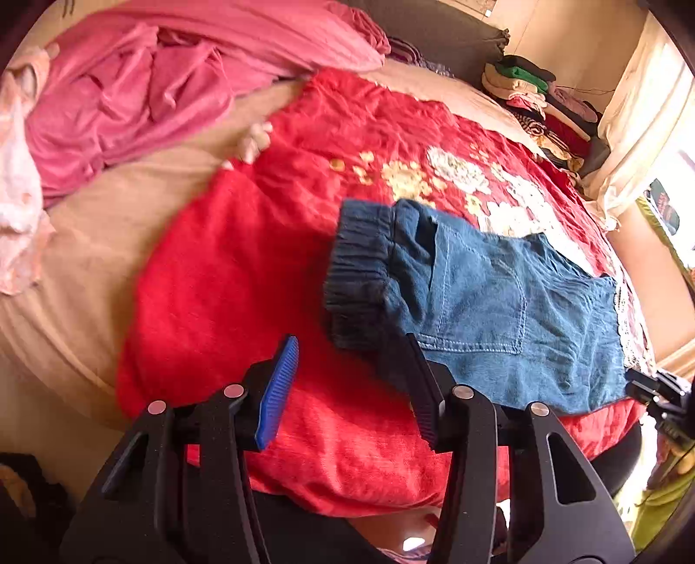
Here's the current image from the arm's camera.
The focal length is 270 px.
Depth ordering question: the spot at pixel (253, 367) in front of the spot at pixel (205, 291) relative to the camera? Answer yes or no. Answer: Yes.
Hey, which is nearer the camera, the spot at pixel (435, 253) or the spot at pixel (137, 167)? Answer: spot at pixel (435, 253)
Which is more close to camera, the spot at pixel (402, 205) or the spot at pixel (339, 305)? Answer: spot at pixel (339, 305)
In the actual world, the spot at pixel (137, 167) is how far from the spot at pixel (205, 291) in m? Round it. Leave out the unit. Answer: 0.25
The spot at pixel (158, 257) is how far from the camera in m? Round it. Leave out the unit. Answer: 0.16
